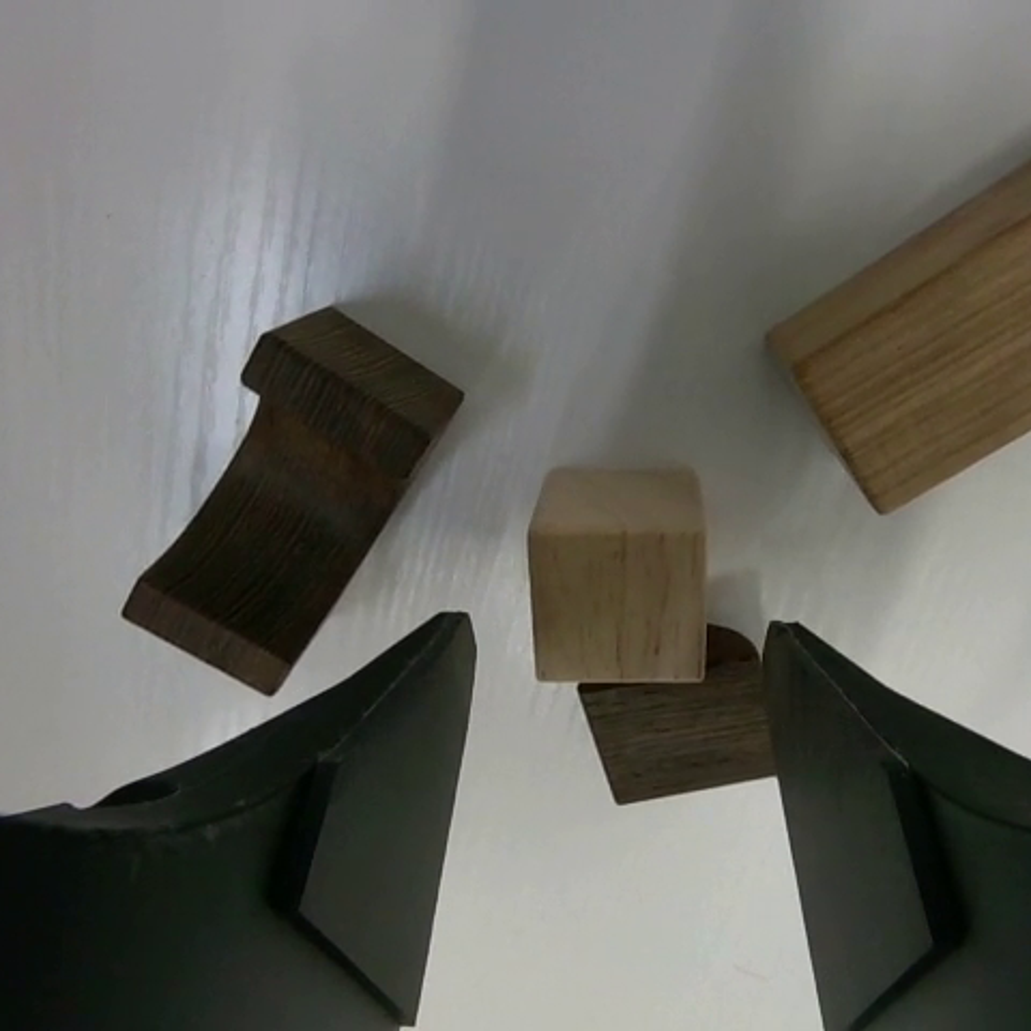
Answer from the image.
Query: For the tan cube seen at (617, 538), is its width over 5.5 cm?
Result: No
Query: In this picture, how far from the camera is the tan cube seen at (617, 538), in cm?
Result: 13.6
